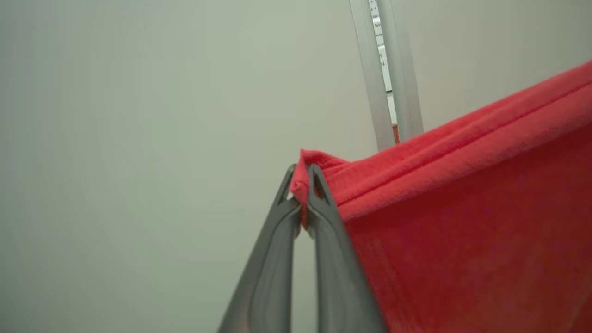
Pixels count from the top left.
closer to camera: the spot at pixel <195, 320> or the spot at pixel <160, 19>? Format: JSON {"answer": "spot at pixel <160, 19>"}
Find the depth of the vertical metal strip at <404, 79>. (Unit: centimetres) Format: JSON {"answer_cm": 36.6}
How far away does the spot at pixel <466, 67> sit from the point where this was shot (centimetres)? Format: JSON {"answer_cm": 35.4}
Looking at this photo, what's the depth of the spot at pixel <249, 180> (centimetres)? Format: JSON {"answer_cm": 41.1}
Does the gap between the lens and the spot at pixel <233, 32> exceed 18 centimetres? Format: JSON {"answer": true}
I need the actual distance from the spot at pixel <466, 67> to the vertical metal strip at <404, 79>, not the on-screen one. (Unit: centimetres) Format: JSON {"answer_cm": 9.8}
